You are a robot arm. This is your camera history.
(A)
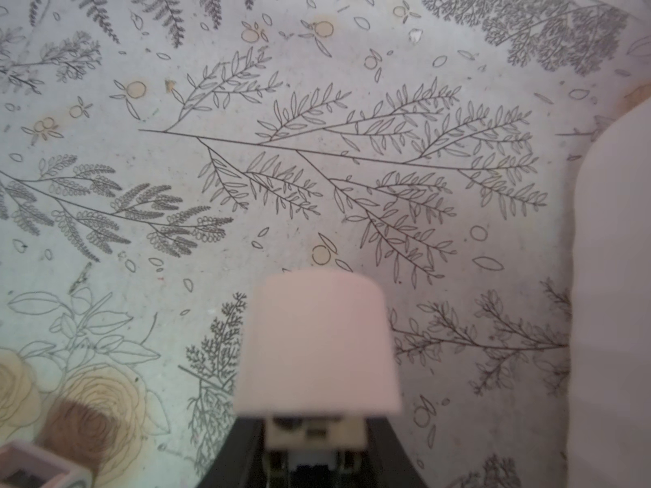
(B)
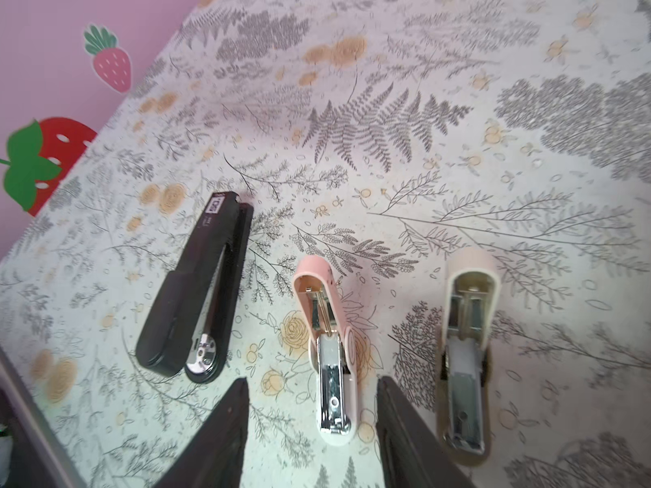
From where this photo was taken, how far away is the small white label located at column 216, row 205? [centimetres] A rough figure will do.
Maybe 24 cm.
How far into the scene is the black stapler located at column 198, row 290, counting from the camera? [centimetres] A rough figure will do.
Around 20 cm.
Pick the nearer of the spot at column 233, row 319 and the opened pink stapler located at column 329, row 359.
The opened pink stapler located at column 329, row 359, it seems.
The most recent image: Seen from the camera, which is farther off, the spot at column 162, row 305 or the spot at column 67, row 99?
I think the spot at column 67, row 99.
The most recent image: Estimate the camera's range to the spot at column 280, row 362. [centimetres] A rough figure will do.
Somewhere near 21 cm.
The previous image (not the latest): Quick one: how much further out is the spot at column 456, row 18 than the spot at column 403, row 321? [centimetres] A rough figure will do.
By about 2 cm.
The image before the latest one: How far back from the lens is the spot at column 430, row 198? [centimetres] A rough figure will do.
It's about 11 cm away.
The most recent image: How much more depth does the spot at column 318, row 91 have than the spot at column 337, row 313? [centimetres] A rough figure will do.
14 cm farther.
